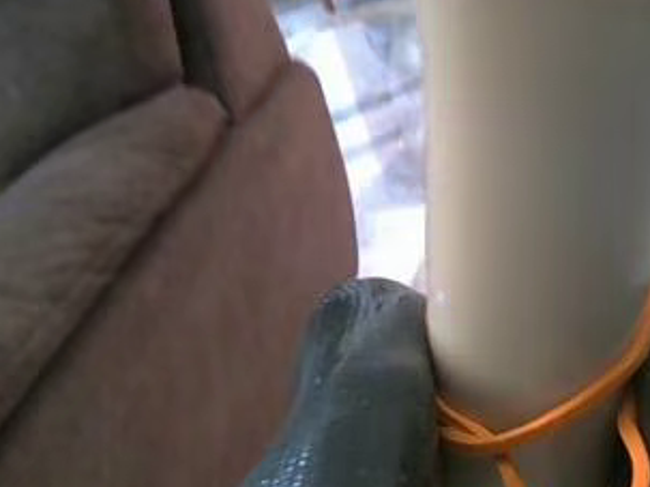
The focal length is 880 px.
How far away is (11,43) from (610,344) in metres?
1.026

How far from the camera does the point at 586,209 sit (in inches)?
2.57

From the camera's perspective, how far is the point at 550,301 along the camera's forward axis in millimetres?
68

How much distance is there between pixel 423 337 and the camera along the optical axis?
82mm

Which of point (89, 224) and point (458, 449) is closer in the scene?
point (458, 449)

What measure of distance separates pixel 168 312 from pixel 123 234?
0.093 metres

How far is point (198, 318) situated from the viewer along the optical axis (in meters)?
0.976

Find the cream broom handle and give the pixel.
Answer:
(548, 82)

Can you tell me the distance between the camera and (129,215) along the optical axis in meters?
0.918

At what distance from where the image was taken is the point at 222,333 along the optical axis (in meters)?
1.009

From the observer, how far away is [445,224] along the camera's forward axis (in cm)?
7.2

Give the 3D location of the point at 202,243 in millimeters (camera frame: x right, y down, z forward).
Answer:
(-131, 0, 995)

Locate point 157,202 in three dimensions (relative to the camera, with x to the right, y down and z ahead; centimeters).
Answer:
(-17.0, -4.2, 94.6)

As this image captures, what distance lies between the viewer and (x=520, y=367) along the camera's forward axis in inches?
2.82

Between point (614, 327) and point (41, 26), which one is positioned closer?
point (614, 327)

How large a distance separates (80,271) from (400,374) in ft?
2.757
